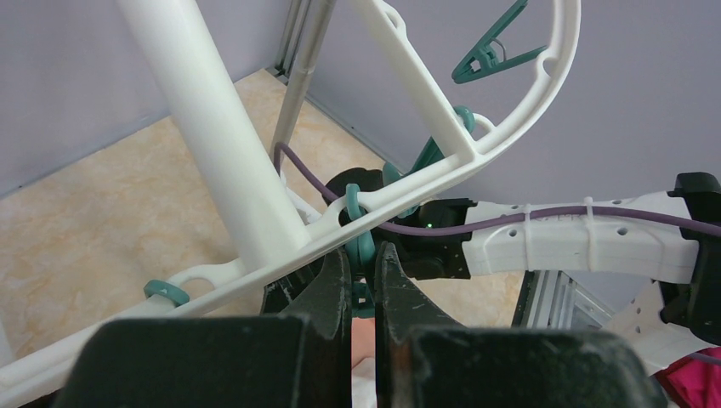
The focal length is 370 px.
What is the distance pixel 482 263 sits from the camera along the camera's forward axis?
0.36m

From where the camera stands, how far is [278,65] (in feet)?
2.72

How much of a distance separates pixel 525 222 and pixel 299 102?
293 mm

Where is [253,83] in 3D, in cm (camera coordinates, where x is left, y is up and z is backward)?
(23.0, 24.6, -74.8)

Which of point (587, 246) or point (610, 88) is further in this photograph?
point (610, 88)

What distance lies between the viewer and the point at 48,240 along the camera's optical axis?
44.9 centimetres

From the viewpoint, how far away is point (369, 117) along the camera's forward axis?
0.83 metres

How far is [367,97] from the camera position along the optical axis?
31.42 inches

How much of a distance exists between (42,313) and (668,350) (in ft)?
2.15

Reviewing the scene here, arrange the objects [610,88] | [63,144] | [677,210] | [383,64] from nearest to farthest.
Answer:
[677,210] → [63,144] → [610,88] → [383,64]

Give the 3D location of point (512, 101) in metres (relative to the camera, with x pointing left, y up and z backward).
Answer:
(-0.259, 0.182, -0.649)

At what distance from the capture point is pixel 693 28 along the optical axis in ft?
1.56

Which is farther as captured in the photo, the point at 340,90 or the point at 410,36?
the point at 340,90

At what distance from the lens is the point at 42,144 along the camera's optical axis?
0.47 metres

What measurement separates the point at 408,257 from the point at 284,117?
0.24m

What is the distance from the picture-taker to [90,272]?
44.8 cm

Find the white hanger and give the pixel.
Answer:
(442,166)

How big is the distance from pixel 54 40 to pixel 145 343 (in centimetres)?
53.5
